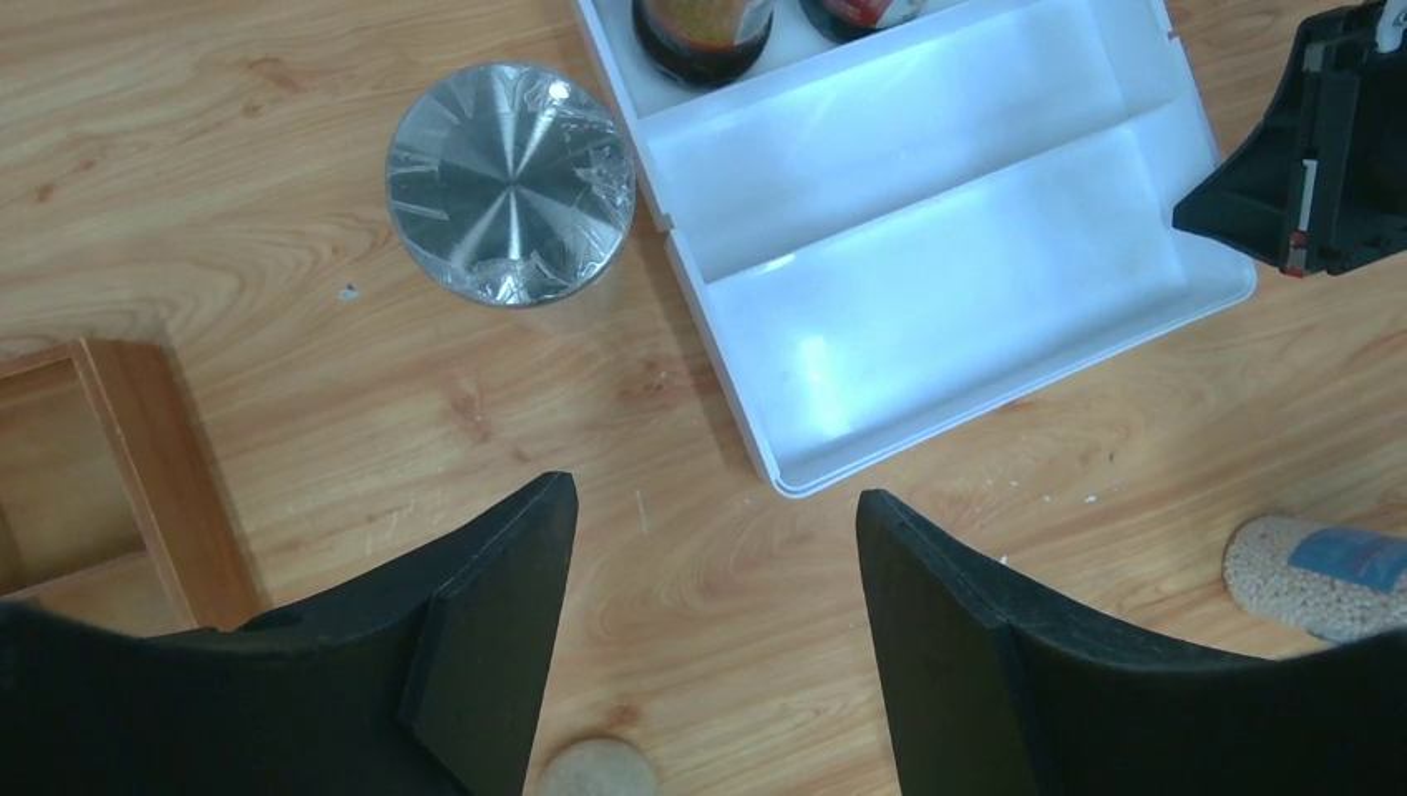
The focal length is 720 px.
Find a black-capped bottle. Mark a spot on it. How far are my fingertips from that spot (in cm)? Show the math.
Where the fingertips would meet: at (712, 495), depth ≈ 14.9 cm
Black-capped bottle: at (701, 37), depth ≈ 31.3 cm
Ahead = object depth - fingertip depth = 31.3 - 14.9 = 16.4 cm
Right of the fingertips ≈ -0.6 cm
Down from the fingertips ≈ -18.1 cm
Straight-line distance = √(ahead² + right² + down²) = √(16.4² + (-0.6)² + (-18.1)²) = 24.4 cm
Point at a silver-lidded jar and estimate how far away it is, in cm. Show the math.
Position in the image: (510, 165)
Edges: (387, 185), (634, 185)
Apparent span = 634 - 387 = 247 px
Real span ≈ 6.8 cm
Depth = focal length × real span / apparent span = 720 × 6.8 / 247 = 19.8 cm
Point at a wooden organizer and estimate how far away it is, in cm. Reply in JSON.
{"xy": [80, 548], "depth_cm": 32.3}
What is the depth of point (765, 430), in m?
0.364
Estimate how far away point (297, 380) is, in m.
0.337
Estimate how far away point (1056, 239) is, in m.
0.383
